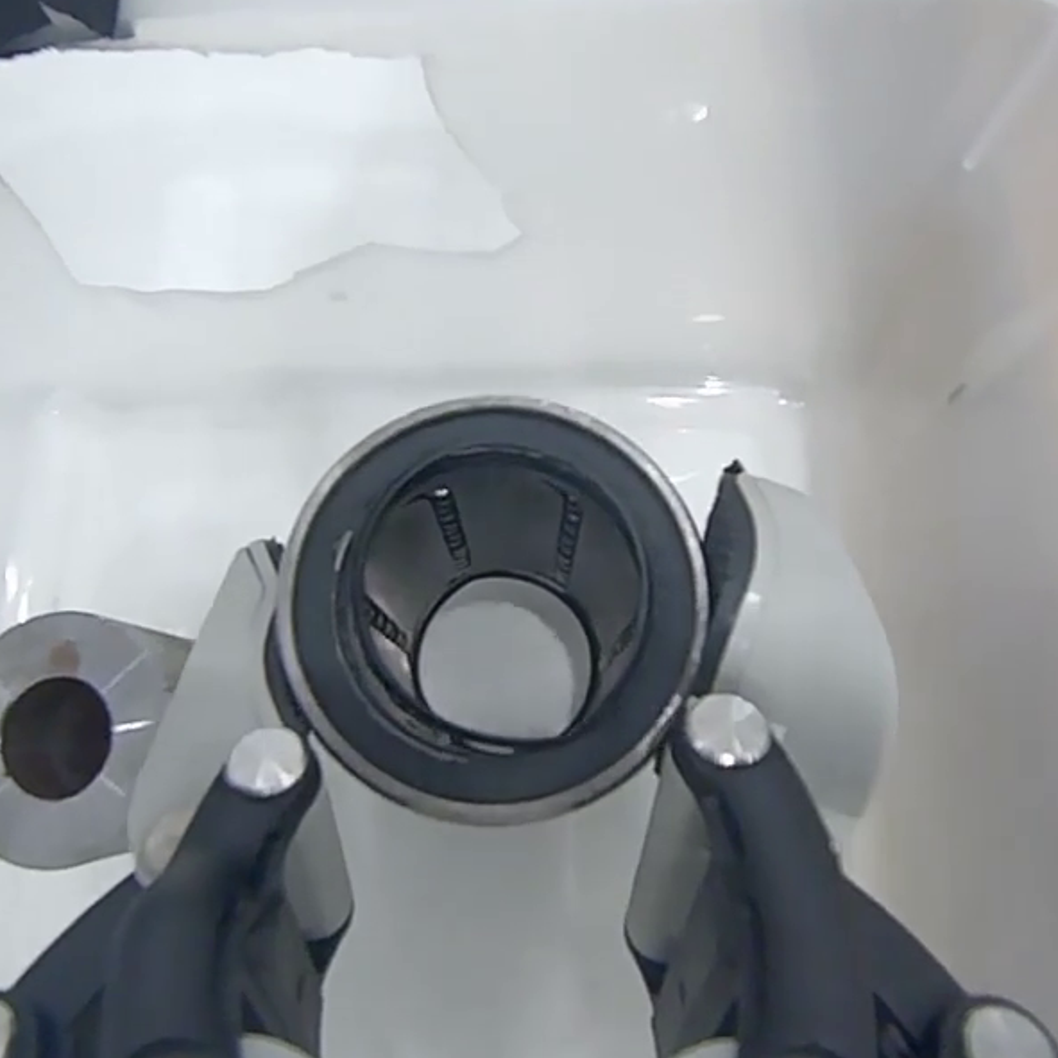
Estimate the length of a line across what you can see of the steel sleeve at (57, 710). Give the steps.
Real size: about 3.7 cm
Edges: (11, 861), (87, 613)
Apparent size = sqrt((87 - 11)^2 + (861 - 613)^2) = 259 px
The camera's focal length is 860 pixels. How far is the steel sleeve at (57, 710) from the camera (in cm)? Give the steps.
Depth = focal length * real size / apparent size = 860 * 3.7 / 259 = 12.3 cm
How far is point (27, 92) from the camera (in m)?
0.11
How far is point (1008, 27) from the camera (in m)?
0.09
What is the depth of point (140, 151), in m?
0.12
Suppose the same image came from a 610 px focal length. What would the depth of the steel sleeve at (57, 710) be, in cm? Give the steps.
Depth = focal length * real size / apparent size = 610 * 3.7 / 259 = 8.7 cm
